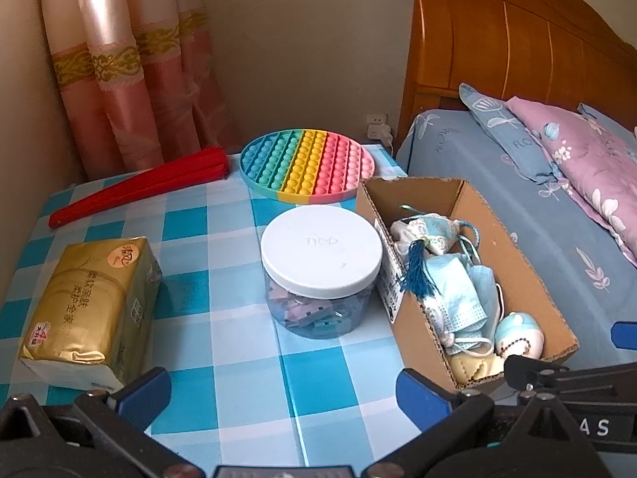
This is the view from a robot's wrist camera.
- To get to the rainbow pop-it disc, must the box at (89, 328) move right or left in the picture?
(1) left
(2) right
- (2) right
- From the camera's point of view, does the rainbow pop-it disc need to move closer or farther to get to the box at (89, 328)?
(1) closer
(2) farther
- (1) closer
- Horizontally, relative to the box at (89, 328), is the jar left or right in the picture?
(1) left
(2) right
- (2) right
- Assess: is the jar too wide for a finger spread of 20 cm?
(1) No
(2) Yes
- (1) No
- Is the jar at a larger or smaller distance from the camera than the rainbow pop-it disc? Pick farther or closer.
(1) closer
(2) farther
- (1) closer
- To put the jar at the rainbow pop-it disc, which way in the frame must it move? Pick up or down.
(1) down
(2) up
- (2) up
